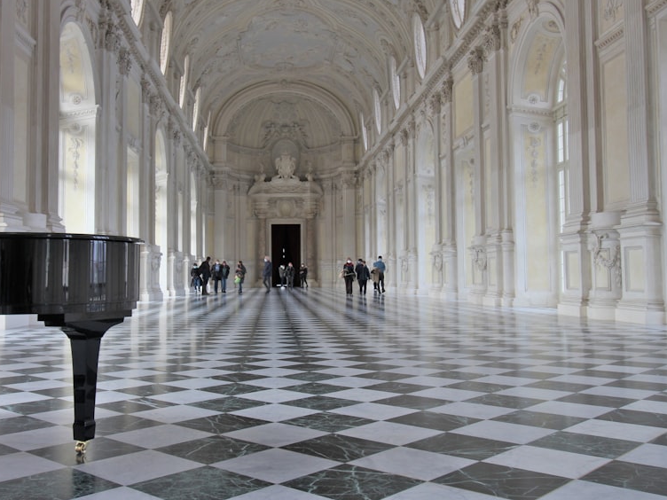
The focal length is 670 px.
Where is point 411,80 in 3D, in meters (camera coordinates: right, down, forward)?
(2.68, -5.89, 23.26)

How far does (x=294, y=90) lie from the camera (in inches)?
1335

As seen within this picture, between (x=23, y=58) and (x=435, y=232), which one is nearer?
(x=23, y=58)

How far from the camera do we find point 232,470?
7.55 feet

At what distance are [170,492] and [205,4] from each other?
75.6ft

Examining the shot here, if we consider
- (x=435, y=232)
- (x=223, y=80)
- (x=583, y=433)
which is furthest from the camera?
(x=223, y=80)

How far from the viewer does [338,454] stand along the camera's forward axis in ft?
8.25

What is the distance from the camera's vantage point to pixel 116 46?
555 inches

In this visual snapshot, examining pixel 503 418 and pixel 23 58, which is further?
pixel 23 58

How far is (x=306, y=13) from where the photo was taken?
25908mm

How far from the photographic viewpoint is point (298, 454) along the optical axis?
8.25 feet

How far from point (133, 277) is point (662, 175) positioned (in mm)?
7728

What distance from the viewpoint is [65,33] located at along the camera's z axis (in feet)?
38.4

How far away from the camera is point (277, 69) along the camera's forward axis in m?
32.0

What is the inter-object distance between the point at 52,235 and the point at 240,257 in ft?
108

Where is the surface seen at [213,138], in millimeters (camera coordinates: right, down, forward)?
(-6286, -5821, 34549)

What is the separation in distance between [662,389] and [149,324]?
683 cm

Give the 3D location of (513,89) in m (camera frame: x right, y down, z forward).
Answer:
(3.57, -3.21, 13.48)

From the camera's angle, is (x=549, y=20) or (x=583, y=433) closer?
(x=583, y=433)

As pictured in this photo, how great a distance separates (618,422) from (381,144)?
2581 cm

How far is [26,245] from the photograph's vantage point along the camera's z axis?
2.59m

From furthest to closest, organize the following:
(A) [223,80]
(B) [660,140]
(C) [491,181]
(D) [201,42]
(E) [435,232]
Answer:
(A) [223,80]
(D) [201,42]
(E) [435,232]
(C) [491,181]
(B) [660,140]

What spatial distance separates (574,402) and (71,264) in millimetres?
2542
